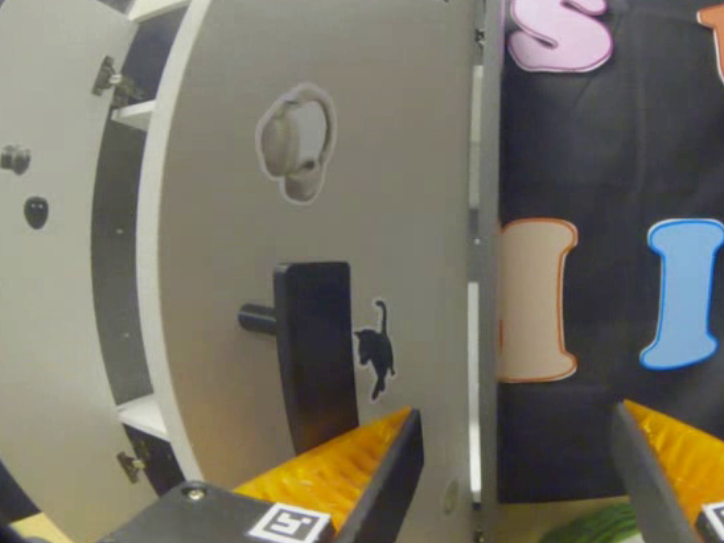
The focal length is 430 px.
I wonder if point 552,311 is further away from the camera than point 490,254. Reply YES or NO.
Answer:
YES
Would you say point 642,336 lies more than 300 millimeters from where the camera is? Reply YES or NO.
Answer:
YES
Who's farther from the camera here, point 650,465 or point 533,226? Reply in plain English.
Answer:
As for point 650,465 and point 533,226, the farther away is point 533,226.
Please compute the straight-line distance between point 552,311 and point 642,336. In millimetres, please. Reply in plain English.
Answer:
The actual distance between point 552,311 and point 642,336 is close to 177 millimeters.
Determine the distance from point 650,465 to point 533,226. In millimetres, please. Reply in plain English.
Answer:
Taking depth into account, point 650,465 and point 533,226 are 604 millimeters apart.
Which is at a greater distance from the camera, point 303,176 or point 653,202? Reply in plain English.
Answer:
Seen from the camera, of point 303,176 and point 653,202 the further one is point 653,202.
